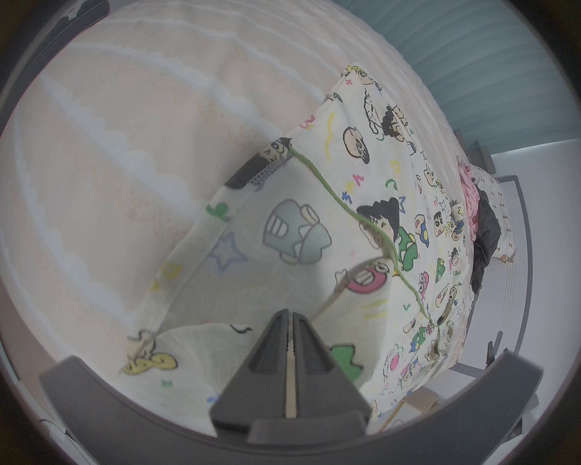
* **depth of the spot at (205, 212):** 0.081 meters
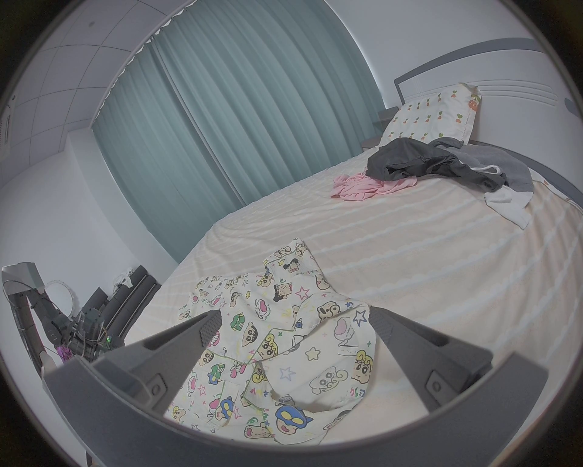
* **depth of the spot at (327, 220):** 0.529 meters
